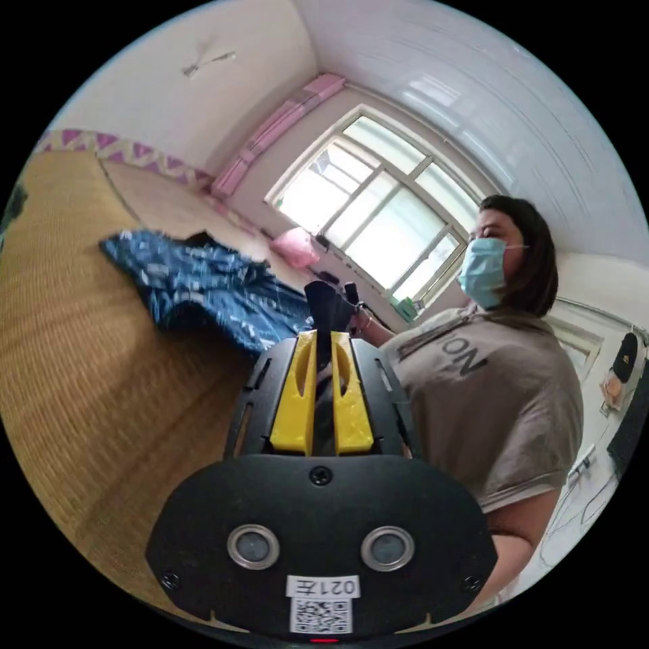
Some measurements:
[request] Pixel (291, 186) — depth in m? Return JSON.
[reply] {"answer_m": 1.75}
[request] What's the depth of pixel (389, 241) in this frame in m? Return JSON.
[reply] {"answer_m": 1.90}
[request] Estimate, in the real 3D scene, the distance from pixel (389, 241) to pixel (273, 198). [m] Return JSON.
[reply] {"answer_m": 1.37}
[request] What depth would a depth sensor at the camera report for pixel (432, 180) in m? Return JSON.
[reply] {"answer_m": 1.55}
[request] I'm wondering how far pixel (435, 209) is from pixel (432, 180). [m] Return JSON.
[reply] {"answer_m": 0.36}
